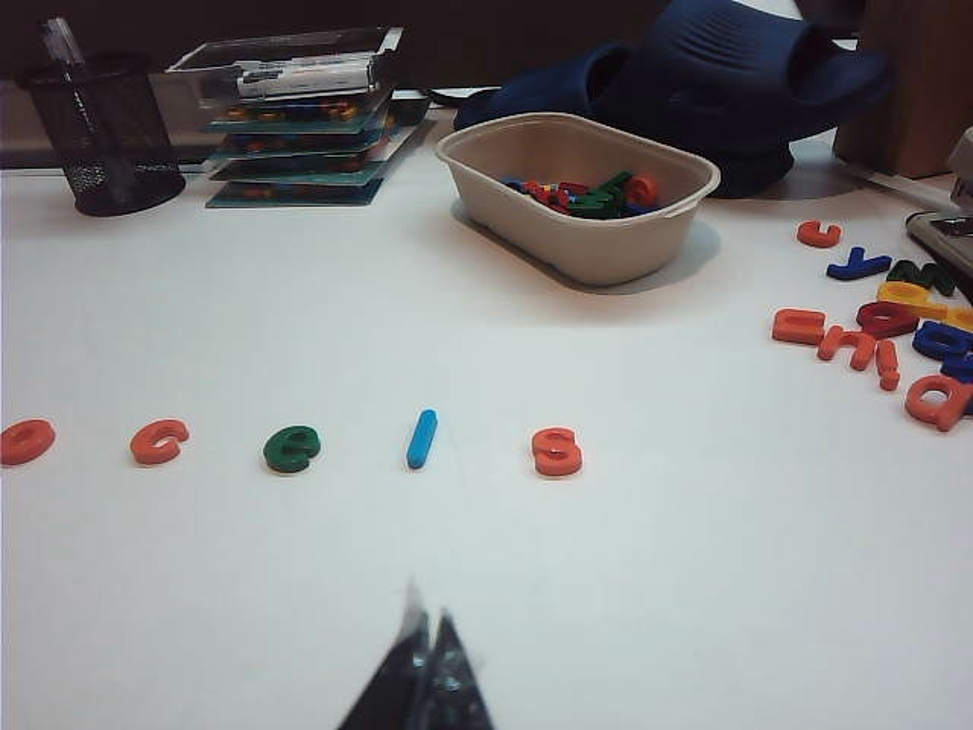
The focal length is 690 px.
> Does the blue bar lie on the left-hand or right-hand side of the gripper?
left
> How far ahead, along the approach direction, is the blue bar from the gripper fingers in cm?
17.4 cm
